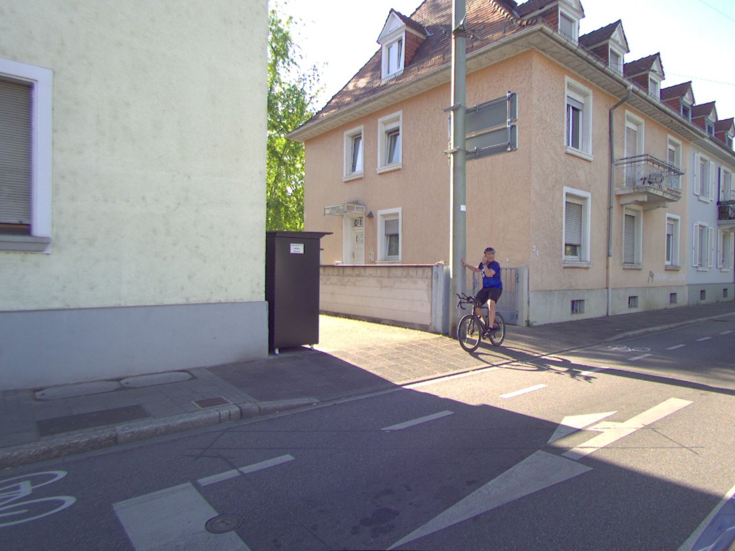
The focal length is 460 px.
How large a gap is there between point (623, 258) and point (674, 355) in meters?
8.19

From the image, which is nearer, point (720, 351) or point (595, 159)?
point (720, 351)

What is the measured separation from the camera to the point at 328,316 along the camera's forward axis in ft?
41.6

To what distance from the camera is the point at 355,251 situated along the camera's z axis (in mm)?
18601

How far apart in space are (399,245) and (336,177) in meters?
4.92

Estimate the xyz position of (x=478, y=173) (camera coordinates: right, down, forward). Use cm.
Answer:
(327, -288, 1332)

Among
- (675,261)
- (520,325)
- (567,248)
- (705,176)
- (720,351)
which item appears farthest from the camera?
(705,176)

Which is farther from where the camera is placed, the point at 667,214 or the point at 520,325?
the point at 667,214

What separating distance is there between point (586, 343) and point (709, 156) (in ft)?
60.5

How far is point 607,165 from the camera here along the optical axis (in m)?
14.6

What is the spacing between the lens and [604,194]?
47.8 feet

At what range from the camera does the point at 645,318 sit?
13.7 meters

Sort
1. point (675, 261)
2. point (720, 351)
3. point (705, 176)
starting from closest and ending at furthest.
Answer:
point (720, 351) → point (675, 261) → point (705, 176)

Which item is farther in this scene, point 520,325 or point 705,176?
point 705,176

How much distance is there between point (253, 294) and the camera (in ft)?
23.5

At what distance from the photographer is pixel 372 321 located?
1150 cm

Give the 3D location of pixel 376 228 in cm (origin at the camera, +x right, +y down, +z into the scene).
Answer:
(35, -169, 1704)

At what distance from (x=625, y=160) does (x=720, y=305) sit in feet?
30.1

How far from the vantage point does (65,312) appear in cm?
559

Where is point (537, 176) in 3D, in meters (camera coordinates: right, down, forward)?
(4.58, -2.58, 12.13)

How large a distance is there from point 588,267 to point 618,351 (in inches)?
230

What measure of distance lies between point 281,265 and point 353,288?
16.8 feet

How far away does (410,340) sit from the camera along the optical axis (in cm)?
881
